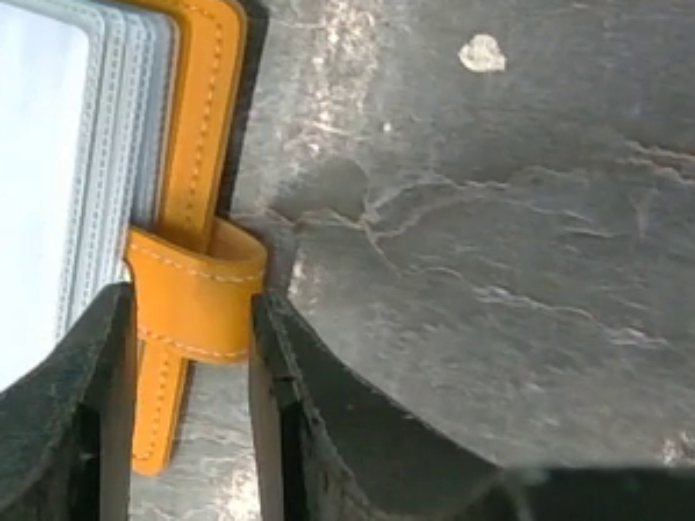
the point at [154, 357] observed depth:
18.5 cm
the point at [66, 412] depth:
9.2 cm
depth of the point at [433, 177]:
15.9 cm
